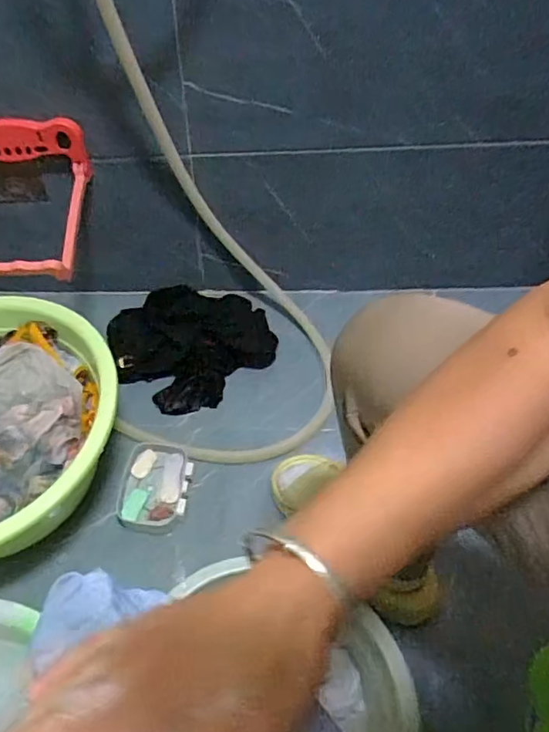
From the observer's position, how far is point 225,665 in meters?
0.230

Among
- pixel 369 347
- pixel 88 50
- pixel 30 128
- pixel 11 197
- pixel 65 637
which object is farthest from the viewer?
pixel 11 197

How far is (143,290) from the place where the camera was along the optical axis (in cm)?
106.8

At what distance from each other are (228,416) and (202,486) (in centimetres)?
13.6

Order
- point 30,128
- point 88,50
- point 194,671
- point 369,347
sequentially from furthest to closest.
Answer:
point 30,128, point 88,50, point 369,347, point 194,671

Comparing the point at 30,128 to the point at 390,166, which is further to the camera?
the point at 390,166

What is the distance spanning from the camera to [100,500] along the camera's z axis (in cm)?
78.3

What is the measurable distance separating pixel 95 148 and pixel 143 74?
16.0cm

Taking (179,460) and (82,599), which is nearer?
(82,599)

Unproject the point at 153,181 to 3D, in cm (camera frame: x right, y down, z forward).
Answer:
(-20.4, -30.6, 90.1)

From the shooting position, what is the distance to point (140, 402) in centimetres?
89.8

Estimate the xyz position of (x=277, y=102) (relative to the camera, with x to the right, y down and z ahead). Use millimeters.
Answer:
(-1, -375, 797)

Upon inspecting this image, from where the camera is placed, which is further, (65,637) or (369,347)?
(369,347)

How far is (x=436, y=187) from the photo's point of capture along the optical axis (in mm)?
932

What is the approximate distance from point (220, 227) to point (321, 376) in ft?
1.025

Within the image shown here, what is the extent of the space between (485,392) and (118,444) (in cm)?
64.3

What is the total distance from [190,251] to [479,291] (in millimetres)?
525

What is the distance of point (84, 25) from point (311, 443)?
25.05 inches

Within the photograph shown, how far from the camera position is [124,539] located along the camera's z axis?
74.5cm

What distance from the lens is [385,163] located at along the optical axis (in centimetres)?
89.4

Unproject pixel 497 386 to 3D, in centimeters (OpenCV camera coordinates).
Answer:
(10.6, 0.9, 29.6)

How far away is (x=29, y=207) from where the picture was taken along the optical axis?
91.5 centimetres

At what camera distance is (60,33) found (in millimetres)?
669
